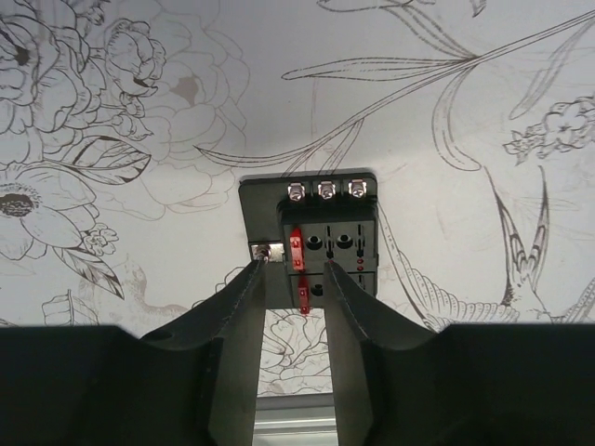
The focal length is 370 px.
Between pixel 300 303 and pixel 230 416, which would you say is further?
pixel 300 303

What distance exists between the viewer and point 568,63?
0.497ft

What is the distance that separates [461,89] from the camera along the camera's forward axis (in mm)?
160

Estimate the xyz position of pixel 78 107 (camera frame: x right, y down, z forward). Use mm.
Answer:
(-108, -57, 177)

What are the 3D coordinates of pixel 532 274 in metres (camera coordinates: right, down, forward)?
(0.134, 0.029, 0.206)

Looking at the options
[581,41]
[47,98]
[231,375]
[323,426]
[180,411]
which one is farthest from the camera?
[323,426]

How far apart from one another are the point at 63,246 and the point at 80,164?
0.06 metres

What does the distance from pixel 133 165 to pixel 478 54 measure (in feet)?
0.56

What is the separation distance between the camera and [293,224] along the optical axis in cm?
18.0

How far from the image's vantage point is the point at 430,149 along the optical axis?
0.571 feet

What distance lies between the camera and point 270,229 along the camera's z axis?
0.655ft

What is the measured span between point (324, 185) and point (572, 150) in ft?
0.38

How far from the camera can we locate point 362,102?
0.17 metres

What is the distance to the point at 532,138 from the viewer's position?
168mm

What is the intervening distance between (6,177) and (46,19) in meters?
0.09

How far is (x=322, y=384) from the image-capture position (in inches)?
10.55

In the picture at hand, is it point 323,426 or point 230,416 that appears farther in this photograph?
point 323,426

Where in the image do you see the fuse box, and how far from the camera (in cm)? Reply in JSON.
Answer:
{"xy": [342, 243], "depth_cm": 18.3}
